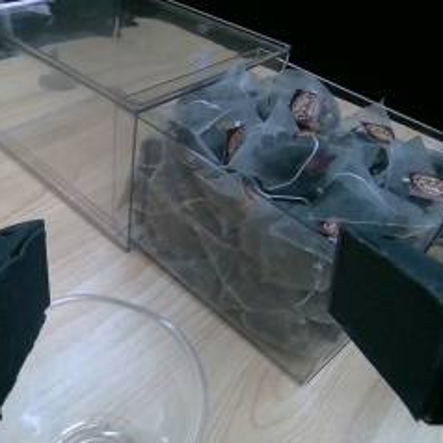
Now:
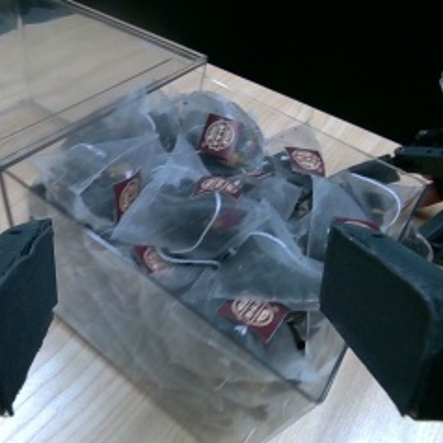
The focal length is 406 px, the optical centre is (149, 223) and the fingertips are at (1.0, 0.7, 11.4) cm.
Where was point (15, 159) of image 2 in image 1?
[149, 106]
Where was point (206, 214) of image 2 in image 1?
[304, 154]
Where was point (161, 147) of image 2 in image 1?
[256, 114]
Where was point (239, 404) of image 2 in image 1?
[317, 323]
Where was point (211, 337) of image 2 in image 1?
[308, 244]
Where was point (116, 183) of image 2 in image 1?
[228, 129]
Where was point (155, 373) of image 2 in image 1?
[242, 298]
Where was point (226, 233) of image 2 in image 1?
[315, 175]
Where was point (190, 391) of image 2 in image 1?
[274, 312]
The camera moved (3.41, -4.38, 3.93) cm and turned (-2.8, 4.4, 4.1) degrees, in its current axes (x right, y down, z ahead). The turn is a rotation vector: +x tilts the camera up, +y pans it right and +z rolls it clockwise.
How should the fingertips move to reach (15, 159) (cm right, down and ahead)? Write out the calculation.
Same point in image 1: (149, 106)
Lens distortion: small
Corrected for the turn = (149, 106) rotated by (2.8, -4.4, -4.1) degrees = (108, 85)
Disparity in x = 108 - 15 = 93 px
Pixels from centre = 108 - 149 = -41 px
Depth = (focal length × move right - pixels from centre × move ahead) / disparity = (406 × 3.41 - (-41) × 3.93) / 93 = (1384.46 - (-161.13)) / 93 = 1545.59 / 93 = 16.6 cm
Right of the camera = (x - centre x) × depth / focal length = (15 - 149) × 16.6 / 406 = -5.5 cm
Down from the camera = (y - centre y) × depth / focal length = (159 - 223) × 16.6 / 406 = -2.6 cm
Offset = (right, down, depth) - fingertips = (-5.5, -2.6, 16.6) - (1.0, 0.7, 11.4) = (-6.5, -3.3, 5.2) cm
Would closing now pinch that exact spot? no
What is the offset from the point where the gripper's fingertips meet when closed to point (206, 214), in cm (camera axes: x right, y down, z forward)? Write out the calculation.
Same point in image 1: (304, 154)
Lens distortion: small
Corrected for the turn = (304, 154) rotated by (2.8, -4.4, -4.1) degrees = (265, 126)
Disparity in y = 126 - 214 = -88 px
Pixels from centre = 126 - 223 = -97 px
Depth = (focal length × move down - pixels from centre × move ahead) / disparity = (406 × (-4.38) - (-97) × 3.93) / (-88) = (-1778.28 - (-381.21)) / (-88) = -1397.07 / (-88) = 15.9 cm
Right of the camera = (x - centre x) × depth / focal length = (206 - 149) × 15.9 / 406 = 2.2 cm
Down from the camera = (y - centre y) × depth / focal length = (214 - 223) × 15.9 / 406 = -0.4 cm
Offset = (right, down, depth) - fingertips = (2.2, -0.4, 15.9) - (1.0, 0.7, 11.4) = (1.2, -1.1, 4.5) cm
Would closing now pinch that exact spot? no
